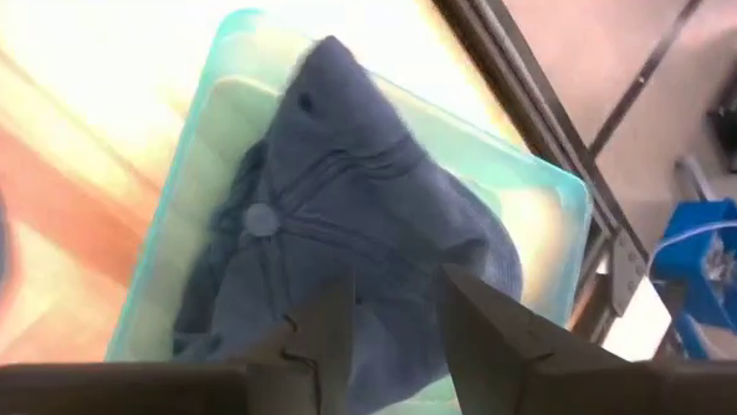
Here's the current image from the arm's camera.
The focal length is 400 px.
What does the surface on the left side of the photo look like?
It looks like a brightly lit, light brown wooden surface.
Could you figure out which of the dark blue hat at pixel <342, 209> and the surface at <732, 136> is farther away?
The surface at <732, 136>
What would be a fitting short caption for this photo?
Gripper above a cap in a bin
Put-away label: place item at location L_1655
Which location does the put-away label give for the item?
The label gives location L_1655.
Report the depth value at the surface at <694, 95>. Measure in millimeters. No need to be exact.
~2117 mm
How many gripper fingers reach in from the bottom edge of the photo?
Two gripper fingers reach in from the bottom edge.
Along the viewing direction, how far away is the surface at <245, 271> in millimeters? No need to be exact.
~206 mm
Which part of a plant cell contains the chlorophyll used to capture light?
The chloroplast contains the chlorophyll.
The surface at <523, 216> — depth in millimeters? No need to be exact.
~317 mm
